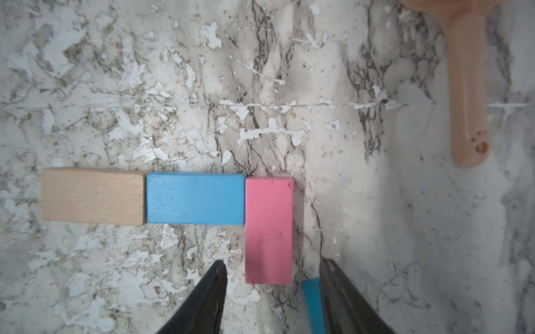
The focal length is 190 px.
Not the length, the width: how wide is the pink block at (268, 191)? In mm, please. roughly 28 mm
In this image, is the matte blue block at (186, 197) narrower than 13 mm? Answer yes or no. no
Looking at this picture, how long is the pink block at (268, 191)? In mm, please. roughly 61 mm
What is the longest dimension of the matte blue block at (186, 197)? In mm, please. roughly 58 mm
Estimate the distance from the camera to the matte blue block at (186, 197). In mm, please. roughly 110 mm
